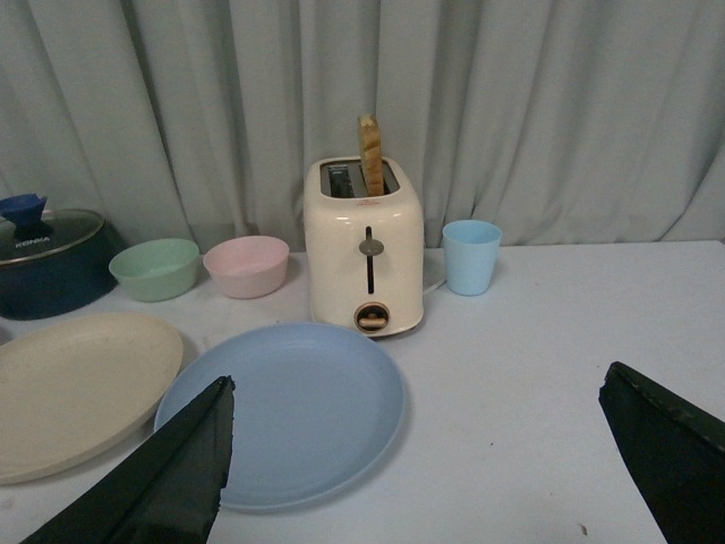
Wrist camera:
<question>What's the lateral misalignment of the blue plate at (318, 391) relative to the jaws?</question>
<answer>left 2.1 in</answer>
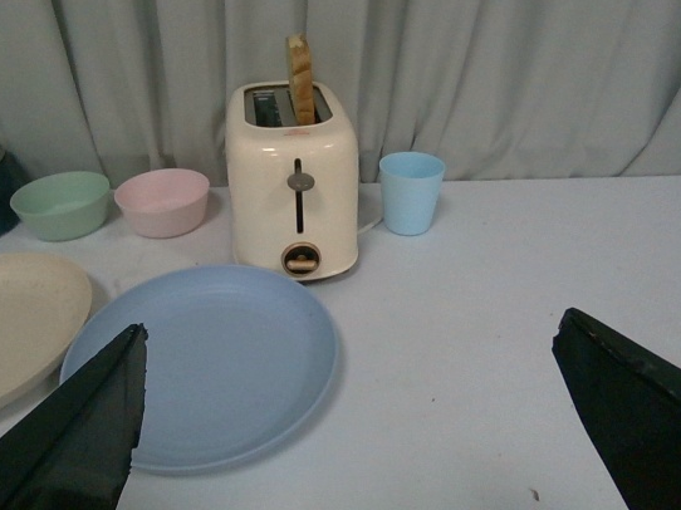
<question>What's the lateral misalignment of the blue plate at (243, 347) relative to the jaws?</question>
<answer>left 2.0 in</answer>
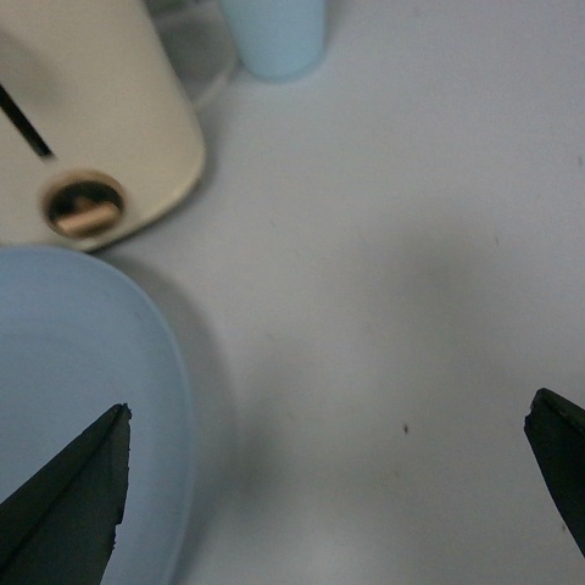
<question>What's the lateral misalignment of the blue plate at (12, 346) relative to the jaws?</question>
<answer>left 5.4 in</answer>
